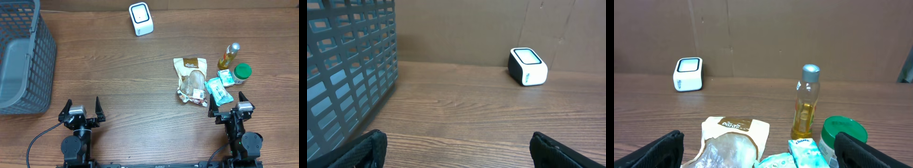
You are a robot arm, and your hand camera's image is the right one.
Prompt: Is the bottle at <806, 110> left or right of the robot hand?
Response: right

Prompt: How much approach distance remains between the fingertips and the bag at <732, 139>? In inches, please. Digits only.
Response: 5.7

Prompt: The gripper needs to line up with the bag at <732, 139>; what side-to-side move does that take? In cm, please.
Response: 5.6 left

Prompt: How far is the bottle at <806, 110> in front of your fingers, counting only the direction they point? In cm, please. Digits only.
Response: 17.1

